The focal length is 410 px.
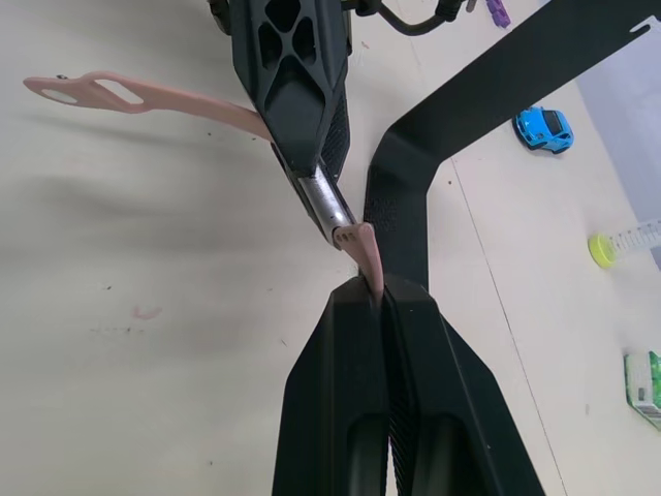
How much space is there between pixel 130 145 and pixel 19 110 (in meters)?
0.042

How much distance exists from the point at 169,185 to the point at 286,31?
0.394ft

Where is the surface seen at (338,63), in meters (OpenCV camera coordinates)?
(0.002, -0.041, 0.092)

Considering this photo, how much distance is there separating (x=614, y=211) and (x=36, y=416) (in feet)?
2.060

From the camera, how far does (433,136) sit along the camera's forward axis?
263mm

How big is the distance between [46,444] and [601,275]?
1.644ft

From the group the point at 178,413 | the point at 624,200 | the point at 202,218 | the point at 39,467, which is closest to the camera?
the point at 39,467

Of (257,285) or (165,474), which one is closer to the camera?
(165,474)

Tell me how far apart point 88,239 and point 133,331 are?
0.041 meters

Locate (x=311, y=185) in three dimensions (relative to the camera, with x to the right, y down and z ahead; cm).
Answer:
(-0.4, -1.3, 9.2)

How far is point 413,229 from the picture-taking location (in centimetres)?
26.9

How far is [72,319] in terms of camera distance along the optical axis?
149 mm

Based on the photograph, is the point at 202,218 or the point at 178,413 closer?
the point at 178,413

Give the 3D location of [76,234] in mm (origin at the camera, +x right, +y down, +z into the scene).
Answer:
(-101, -4, 159)

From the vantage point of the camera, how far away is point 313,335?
0.075m

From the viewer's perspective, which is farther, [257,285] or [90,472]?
[257,285]

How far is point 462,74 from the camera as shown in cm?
21.4

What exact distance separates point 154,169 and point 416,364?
164 millimetres

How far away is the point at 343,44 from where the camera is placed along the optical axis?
0.308 feet

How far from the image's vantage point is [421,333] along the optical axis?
0.069 meters

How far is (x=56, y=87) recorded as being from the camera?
109 mm

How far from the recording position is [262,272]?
20.0 centimetres

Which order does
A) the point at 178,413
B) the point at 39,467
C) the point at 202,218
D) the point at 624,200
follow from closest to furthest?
the point at 39,467 < the point at 178,413 < the point at 202,218 < the point at 624,200
